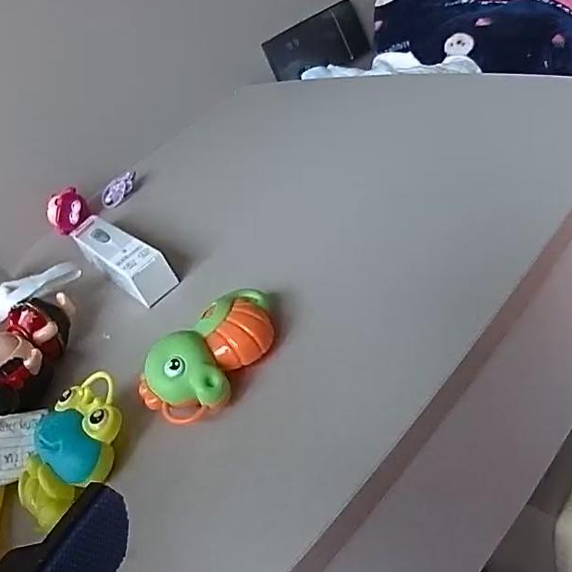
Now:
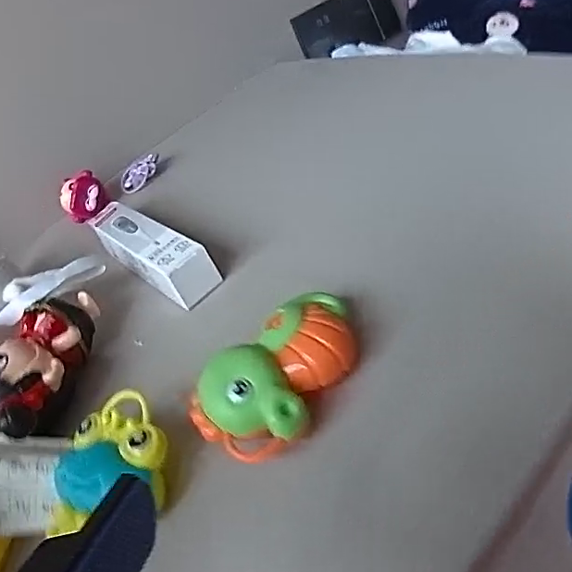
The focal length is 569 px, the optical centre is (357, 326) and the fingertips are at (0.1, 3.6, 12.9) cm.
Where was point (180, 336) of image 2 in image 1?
[140, 330]
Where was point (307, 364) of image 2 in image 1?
[231, 346]
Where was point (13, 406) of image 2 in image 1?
out of view
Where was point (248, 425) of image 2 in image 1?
[181, 395]
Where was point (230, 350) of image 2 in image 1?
[172, 335]
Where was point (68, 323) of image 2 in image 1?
[47, 319]
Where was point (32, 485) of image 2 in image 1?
[18, 440]
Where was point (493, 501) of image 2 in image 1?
[367, 456]
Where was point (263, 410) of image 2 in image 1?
[192, 383]
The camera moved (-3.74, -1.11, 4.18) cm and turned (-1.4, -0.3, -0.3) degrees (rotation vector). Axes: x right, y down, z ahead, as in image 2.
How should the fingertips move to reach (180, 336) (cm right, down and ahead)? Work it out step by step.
In image 1: (140, 330)
Lens distortion: too large to triangulate
Estimated depth ≈ 28.2 cm
Right of the camera ≈ -9.1 cm
Down from the camera ≈ 0.5 cm
From the fingertips = (right, down, depth) - fingertips = (-9.1, 0.5, 28.2) - (0.1, 3.6, 12.9) = (-9.2, -3.1, 15.3) cm
Would the fingertips close on that exact spot? no
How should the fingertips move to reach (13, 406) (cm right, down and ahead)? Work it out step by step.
In image 1: out of view, so can't triangulate
Estimated depth ≈ 22.6 cm
Right of the camera ≈ -15.9 cm
Down from the camera ≈ 3.7 cm
From the fingertips = (right, down, depth) - fingertips = (-15.9, 3.7, 22.6) - (0.1, 3.6, 12.9) = (-16.0, 0.1, 9.7) cm
Would the fingertips close on that exact spot? no
